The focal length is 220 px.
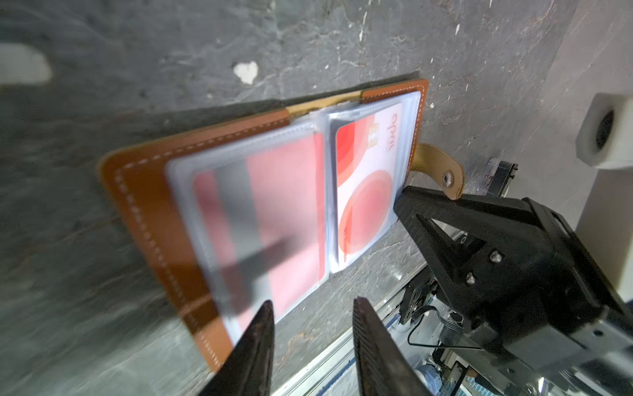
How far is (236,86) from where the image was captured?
2.96 inches

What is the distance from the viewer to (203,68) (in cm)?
6.8

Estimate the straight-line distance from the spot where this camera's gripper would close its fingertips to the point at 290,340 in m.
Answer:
0.078

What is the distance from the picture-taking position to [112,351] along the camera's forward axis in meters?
0.080

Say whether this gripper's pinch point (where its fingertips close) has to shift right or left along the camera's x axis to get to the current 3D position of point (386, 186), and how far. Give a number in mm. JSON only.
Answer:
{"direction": "right", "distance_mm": 47}

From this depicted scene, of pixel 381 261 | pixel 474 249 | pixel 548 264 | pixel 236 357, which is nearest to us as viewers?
pixel 236 357

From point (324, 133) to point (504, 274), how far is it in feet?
0.424

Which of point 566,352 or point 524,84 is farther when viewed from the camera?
point 524,84

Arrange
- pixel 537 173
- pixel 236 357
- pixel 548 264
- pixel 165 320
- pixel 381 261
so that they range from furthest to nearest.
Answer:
pixel 537 173 > pixel 381 261 > pixel 548 264 > pixel 165 320 > pixel 236 357

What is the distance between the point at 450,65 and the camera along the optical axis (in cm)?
16.3

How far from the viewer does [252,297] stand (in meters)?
0.100

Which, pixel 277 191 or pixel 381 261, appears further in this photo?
pixel 381 261

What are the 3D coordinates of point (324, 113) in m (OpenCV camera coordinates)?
(0.004, -0.031, 0.098)

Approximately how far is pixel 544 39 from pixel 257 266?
1.502 ft

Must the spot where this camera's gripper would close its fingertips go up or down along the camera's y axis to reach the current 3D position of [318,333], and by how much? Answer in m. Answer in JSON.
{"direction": "down", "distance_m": 0.058}

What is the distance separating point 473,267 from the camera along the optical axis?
0.140m

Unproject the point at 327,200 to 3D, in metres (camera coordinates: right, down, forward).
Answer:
(0.006, 0.006, 0.111)

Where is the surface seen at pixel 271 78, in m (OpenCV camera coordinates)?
(-0.017, -0.037, 0.082)

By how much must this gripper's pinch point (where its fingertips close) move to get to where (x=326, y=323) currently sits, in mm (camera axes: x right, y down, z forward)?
(9, 52, 85)

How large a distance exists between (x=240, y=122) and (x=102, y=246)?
5.5 centimetres

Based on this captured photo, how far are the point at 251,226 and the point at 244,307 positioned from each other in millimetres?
39

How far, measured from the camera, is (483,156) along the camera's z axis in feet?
1.015

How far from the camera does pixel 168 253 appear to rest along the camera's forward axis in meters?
0.072

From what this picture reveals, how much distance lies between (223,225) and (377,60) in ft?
0.339

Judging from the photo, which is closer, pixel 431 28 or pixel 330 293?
pixel 431 28

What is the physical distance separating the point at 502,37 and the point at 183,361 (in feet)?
1.089

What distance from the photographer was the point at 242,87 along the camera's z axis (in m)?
0.077
